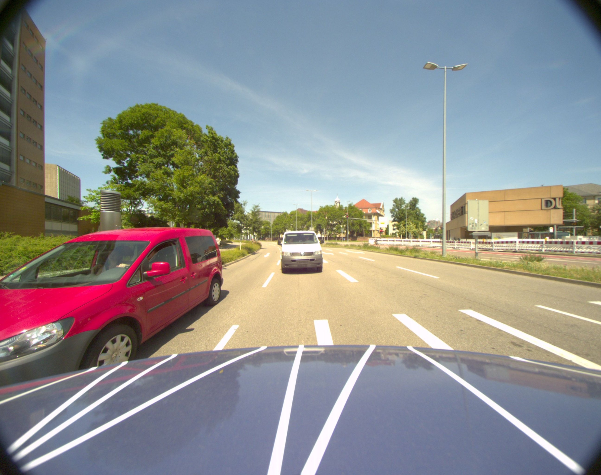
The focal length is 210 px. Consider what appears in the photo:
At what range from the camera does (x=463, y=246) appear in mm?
30226

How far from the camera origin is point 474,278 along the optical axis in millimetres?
7896

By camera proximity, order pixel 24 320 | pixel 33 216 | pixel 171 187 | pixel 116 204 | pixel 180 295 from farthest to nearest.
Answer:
1. pixel 33 216
2. pixel 116 204
3. pixel 171 187
4. pixel 180 295
5. pixel 24 320

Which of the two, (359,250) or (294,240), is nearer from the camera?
(294,240)

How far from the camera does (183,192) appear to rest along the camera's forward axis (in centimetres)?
894

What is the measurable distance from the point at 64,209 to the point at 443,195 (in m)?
32.3

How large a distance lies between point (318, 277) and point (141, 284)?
683 cm

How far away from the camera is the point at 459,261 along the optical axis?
10.7 m

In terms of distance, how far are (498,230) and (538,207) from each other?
522cm

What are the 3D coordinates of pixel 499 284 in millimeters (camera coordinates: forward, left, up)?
(6792, -6356, -1441)

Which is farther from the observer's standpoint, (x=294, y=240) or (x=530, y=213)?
(x=530, y=213)

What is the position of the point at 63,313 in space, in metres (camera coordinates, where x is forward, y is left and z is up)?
(2.11, 2.38, -0.73)

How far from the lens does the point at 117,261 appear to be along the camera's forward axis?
3687 millimetres

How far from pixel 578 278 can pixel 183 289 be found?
450 inches

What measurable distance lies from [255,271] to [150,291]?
807cm

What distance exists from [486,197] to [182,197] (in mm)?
35895

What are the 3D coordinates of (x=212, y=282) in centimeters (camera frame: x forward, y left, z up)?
(496, 208, -101)

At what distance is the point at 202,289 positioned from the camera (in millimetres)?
4294

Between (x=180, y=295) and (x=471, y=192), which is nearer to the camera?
(x=180, y=295)

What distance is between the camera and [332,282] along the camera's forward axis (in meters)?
7.80

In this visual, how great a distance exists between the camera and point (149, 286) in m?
2.78

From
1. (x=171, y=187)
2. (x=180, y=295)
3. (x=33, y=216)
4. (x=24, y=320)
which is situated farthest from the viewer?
(x=33, y=216)

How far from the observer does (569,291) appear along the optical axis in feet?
19.1
